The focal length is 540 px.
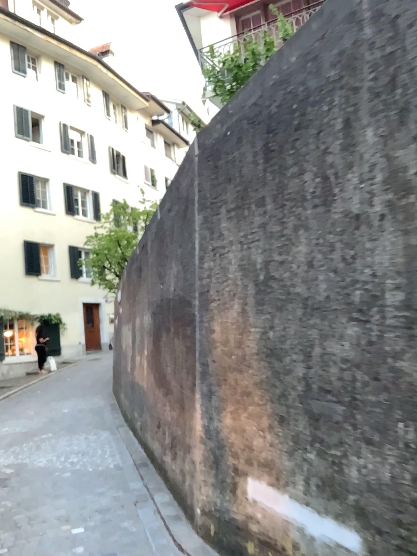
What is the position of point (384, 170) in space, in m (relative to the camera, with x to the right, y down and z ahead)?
(0.71, -0.43, 2.22)

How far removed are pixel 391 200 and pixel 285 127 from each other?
95 cm

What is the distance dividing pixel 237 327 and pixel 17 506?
2.68m

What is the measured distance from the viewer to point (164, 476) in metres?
4.77

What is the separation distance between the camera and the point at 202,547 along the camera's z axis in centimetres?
336

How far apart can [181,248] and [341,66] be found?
2.23 metres

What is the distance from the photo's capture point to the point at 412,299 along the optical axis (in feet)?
6.69

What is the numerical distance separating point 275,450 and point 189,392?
4.01ft

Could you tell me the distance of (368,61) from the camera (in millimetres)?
2350

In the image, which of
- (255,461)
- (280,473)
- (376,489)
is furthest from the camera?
(255,461)

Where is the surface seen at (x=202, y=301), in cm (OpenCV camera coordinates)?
(-4, 17, 374)

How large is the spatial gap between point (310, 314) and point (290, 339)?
0.21m

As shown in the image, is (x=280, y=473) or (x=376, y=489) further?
(x=280, y=473)

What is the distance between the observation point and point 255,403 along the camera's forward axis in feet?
9.88

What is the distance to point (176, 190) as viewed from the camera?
4.94 metres

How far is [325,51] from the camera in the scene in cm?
265

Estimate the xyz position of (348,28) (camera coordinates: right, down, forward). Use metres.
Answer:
(0.64, -1.13, 2.50)

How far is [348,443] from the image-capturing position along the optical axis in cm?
228

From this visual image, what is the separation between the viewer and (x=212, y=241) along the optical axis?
370cm

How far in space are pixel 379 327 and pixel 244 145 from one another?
1.58 metres

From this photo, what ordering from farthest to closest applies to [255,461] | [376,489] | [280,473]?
[255,461], [280,473], [376,489]

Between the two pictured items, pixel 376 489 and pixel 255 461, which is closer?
pixel 376 489
